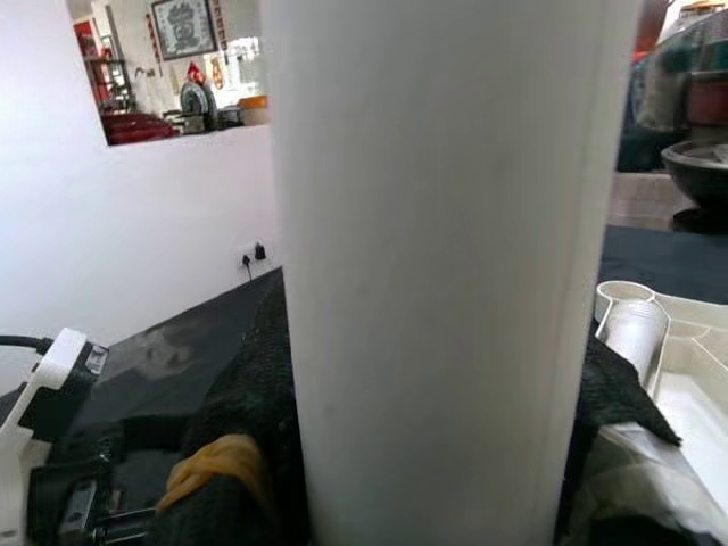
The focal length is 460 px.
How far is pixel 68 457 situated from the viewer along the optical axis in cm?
23.1

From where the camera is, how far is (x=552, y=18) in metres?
0.049

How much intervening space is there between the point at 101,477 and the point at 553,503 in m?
0.246

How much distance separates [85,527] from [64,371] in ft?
0.245

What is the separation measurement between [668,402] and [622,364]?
33.1 cm

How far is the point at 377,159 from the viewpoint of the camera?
54 millimetres

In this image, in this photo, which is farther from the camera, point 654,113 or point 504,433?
point 654,113

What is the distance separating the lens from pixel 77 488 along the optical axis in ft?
0.734

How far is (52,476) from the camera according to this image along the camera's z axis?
225mm

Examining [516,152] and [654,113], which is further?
[654,113]

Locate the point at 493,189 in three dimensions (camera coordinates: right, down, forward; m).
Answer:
(0.015, -0.009, 0.054)

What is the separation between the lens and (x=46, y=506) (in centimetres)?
21.7

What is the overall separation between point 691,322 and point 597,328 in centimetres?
7.5

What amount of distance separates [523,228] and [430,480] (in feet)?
0.108

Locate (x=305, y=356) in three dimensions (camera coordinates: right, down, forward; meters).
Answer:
(-0.008, 0.012, 0.059)

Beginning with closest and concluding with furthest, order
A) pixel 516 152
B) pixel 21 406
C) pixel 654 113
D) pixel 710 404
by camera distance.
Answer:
pixel 516 152 → pixel 21 406 → pixel 710 404 → pixel 654 113

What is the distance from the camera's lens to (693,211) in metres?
0.845

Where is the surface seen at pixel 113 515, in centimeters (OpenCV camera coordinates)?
(-13.1, 12.6, 23.1)

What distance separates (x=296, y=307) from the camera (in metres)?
0.062

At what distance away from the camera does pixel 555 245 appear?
5.7cm

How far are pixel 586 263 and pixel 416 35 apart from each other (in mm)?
36

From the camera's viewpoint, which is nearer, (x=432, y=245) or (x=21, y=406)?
(x=432, y=245)

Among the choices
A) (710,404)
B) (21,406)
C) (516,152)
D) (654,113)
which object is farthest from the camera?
(654,113)
